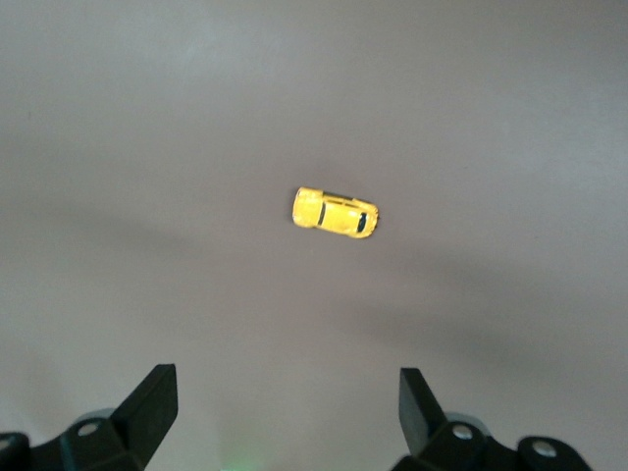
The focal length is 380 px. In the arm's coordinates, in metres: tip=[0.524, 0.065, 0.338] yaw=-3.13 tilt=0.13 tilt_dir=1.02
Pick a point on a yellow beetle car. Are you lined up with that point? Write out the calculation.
Yellow beetle car: at (335, 213)
Going straight down, the gripper lands at: (322, 228)
Offset right in the picture ≈ 0.015 m
Offset up in the picture ≈ 0.020 m
Picture right, in the arm's axes = (cos(yaw), sin(yaw)) = (cos(-3.13), sin(-3.13)) = (-1.000, -0.012)
Picture up, in the arm's axes = (-sin(yaw), cos(yaw)) = (0.012, -1.000)
Move = offset right × picture right + offset up × picture up = 0.015 × (-1.000, -0.012) + 0.020 × (0.012, -1.000) = (-0.015, -0.020) m
Target = tip + move = (0.524, 0.065) + (-0.015, -0.020) = (0.509, 0.045) m
Distance to move = √((-0.015)² + (-0.020)²) = 0.025 m
Lined up (within 0.02 m)? 0.025 ≥ 0.02, so no
